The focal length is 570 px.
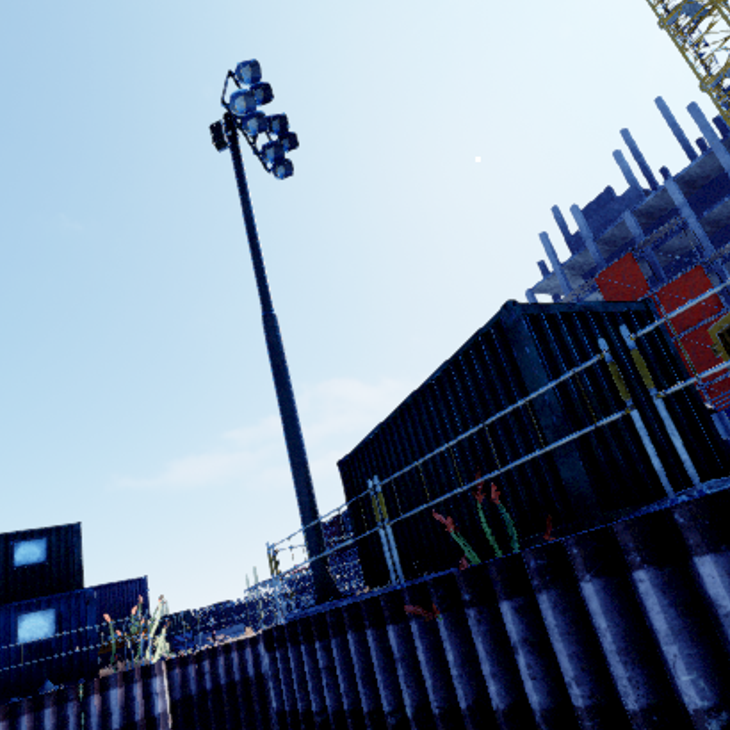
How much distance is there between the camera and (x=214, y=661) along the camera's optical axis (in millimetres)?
20381

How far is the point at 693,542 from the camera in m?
3.76

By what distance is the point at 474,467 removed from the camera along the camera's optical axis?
23.9ft

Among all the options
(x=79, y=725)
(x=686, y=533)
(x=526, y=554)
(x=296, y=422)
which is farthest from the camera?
(x=79, y=725)

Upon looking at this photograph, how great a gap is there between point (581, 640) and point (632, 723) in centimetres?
64

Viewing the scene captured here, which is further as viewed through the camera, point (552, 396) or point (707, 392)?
point (707, 392)

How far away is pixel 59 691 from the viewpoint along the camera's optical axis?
14.8 metres

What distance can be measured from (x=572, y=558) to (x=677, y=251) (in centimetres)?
4950

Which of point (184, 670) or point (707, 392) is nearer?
point (184, 670)

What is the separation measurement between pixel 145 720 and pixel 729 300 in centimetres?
4705

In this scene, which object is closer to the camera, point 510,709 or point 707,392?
point 510,709

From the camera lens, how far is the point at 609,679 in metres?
4.45

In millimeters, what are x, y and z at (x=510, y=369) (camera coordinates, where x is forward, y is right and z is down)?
(6514, 1694, 48)

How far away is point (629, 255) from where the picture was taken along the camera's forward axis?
44475mm

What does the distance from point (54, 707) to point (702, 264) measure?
44.4 metres

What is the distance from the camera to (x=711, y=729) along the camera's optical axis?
3.68m

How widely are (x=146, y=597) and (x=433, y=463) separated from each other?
3463 centimetres

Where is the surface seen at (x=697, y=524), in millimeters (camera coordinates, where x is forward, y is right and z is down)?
(3753, 2231, 1063)

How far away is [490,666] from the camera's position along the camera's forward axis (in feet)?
17.6

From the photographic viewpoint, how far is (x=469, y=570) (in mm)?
5671

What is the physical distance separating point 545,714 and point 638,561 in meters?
1.76

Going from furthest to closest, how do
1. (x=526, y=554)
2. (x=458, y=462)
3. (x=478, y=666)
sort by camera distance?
(x=458, y=462) > (x=478, y=666) > (x=526, y=554)

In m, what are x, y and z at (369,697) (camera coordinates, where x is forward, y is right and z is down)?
(7.16, 0.08, 4.12)
